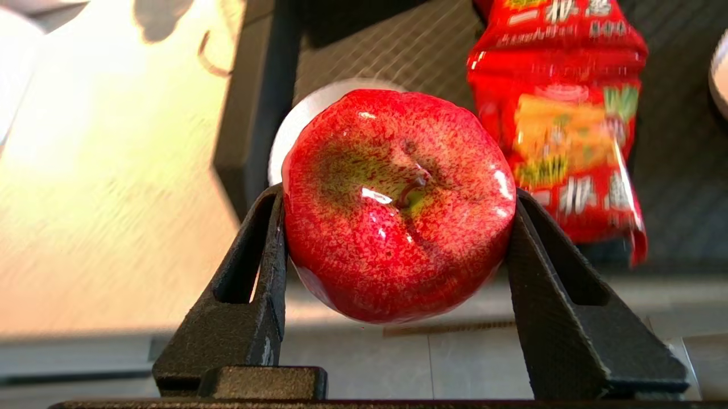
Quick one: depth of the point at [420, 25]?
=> 27 centimetres.
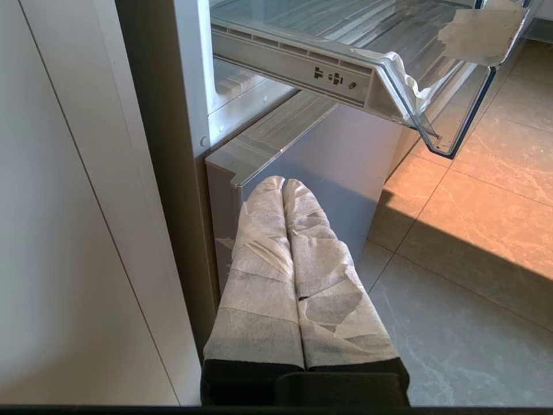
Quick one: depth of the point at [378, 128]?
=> 71 centimetres.
